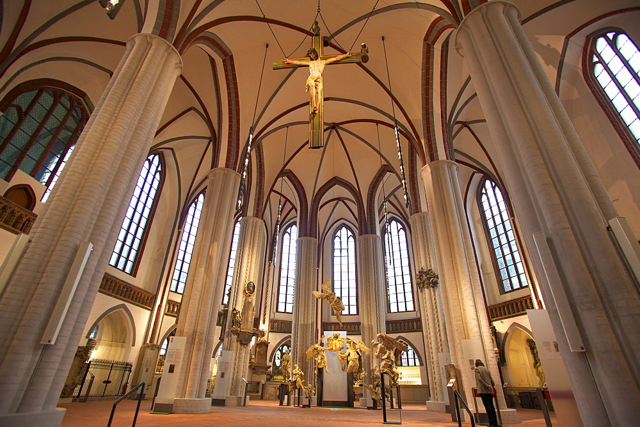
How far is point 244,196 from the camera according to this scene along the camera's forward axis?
15266mm

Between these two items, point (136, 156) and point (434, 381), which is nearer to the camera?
point (136, 156)

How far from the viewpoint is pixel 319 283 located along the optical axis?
21.6m

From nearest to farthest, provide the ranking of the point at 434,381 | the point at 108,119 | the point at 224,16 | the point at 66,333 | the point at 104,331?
1. the point at 66,333
2. the point at 108,119
3. the point at 224,16
4. the point at 434,381
5. the point at 104,331

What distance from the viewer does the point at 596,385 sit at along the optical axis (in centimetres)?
349

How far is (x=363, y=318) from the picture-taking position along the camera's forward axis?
1520cm

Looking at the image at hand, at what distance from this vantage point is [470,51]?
20.2ft

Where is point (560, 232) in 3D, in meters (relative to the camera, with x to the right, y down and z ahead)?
(2.83, 0.22, 4.02)

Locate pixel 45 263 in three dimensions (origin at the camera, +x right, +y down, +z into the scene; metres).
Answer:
(-3.32, 0.60, 4.14)

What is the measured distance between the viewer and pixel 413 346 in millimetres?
19719

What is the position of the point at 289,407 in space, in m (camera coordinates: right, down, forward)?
(-1.07, 6.85, 12.05)

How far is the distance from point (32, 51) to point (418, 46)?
37.8 feet

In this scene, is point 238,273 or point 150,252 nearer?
point 238,273

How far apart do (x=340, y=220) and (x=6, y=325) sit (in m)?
21.3

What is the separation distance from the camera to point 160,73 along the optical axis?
21.3ft

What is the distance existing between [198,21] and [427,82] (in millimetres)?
6941

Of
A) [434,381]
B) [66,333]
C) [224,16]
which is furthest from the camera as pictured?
[434,381]

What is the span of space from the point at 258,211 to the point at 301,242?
2.89 m

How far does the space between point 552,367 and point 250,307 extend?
413 inches

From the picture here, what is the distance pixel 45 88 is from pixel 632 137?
17815mm

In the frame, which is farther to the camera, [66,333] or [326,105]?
[326,105]

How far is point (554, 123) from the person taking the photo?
15.3 feet

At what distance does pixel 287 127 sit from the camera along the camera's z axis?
51.5 ft
